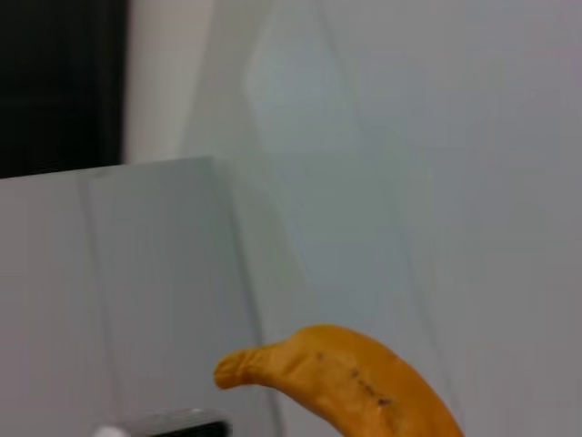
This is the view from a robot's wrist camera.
Figure out the depth difference between the spot at pixel (17, 135) and the closer spot at pixel (209, 350)
2.33 m
Give me the range from the camera to the spot at pixel (55, 155).
3.75 m
Camera distance of the spot at pixel (12, 204)?
1.27 m
